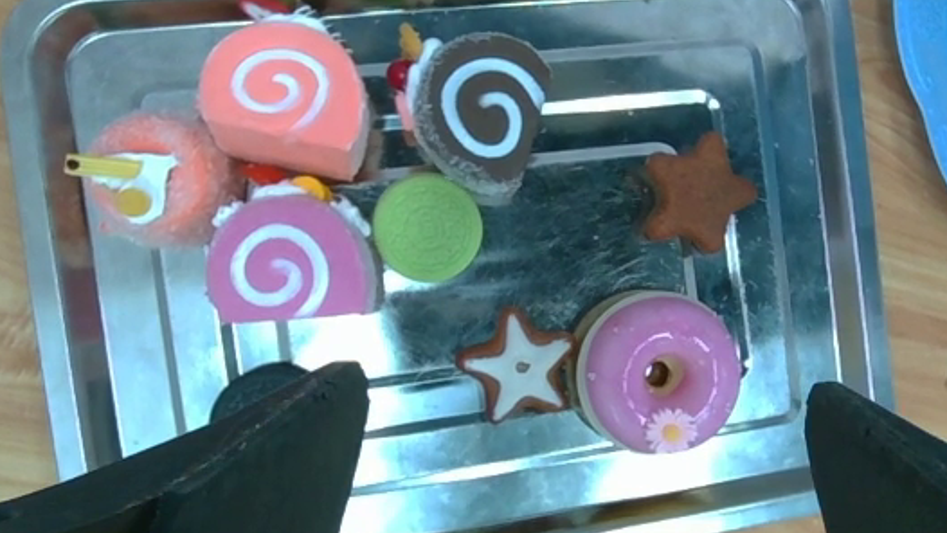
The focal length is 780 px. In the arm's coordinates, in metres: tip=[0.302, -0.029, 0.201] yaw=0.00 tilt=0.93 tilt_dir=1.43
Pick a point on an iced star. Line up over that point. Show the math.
Iced star: at (519, 364)
Spot straight below the gripper: (510, 356)
Offset right in the image ~ 0.004 m
Offset up in the image ~ -0.003 m
Image right, in the arm's axes = (cos(yaw), sin(yaw)) = (cos(0.00), sin(0.00)) = (1.000, 0.000)
Image up, in the arm's axes = (-sin(yaw), cos(yaw)) = (0.000, 1.000)
Move = offset right * image right + offset up * image up = 0.004 * (1.000, 0.000) + (-0.003) * (0.000, 1.000) = (0.004, -0.003) m
Target = tip + move = (0.302, -0.029) + (0.004, -0.003) = (0.306, -0.032) m
Distance to move = sqrt(0.004**2 + (-0.003)**2) = 0.005 m
Lined up before the move (within 0.02 m)? 0.005 < 0.02, so yes
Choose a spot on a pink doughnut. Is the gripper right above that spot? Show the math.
Pink doughnut: at (658, 373)
Spot straight below the gripper: (510, 356)
Offset right in the image ~ 0.068 m
Offset up in the image ~ -0.007 m
Image right, in the arm's axes = (cos(yaw), sin(yaw)) = (cos(0.00), sin(0.00)) = (1.000, 0.000)
Image up, in the arm's axes = (-sin(yaw), cos(yaw)) = (0.000, 1.000)
Move = offset right * image right + offset up * image up = 0.068 * (1.000, 0.000) + (-0.007) * (0.000, 1.000) = (0.068, -0.007) m
Target = tip + move = (0.302, -0.029) + (0.068, -0.007) = (0.370, -0.036) m
Distance to move = sqrt(0.068**2 + (-0.007)**2) = 0.068 m
Lined up (within 0.02 m)? 0.068 >= 0.02, so no
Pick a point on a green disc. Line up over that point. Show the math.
Green disc: at (429, 227)
Spot straight below the gripper: (510, 356)
Offset right in the image ~ -0.034 m
Offset up in the image ~ 0.052 m
Image right, in the arm's axes = (cos(yaw), sin(yaw)) = (cos(0.00), sin(0.00)) = (1.000, 0.000)
Image up, in the arm's axes = (-sin(yaw), cos(yaw)) = (0.000, 1.000)
Move = offset right * image right + offset up * image up = -0.034 * (1.000, 0.000) + 0.052 * (0.000, 1.000) = (-0.034, 0.052) m
Target = tip + move = (0.302, -0.029) + (-0.034, 0.052) = (0.268, 0.023) m
Distance to move = sqrt((-0.034)**2 + 0.052**2) = 0.062 m
Lined up before the move (within 0.02 m)? 0.062 >= 0.02, so no
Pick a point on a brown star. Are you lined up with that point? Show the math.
Brown star: at (697, 195)
Spot straight below the gripper: (510, 356)
Offset right in the image ~ 0.077 m
Offset up in the image ~ 0.069 m
Image right, in the arm's axes = (cos(yaw), sin(yaw)) = (cos(0.00), sin(0.00)) = (1.000, 0.000)
Image up, in the arm's axes = (-sin(yaw), cos(yaw)) = (0.000, 1.000)
Move = offset right * image right + offset up * image up = 0.077 * (1.000, 0.000) + 0.069 * (0.000, 1.000) = (0.077, 0.069) m
Target = tip + move = (0.302, -0.029) + (0.077, 0.069) = (0.379, 0.040) m
Distance to move = sqrt(0.077**2 + 0.069**2) = 0.103 m
Lined up (within 0.02 m)? 0.103 >= 0.02, so no
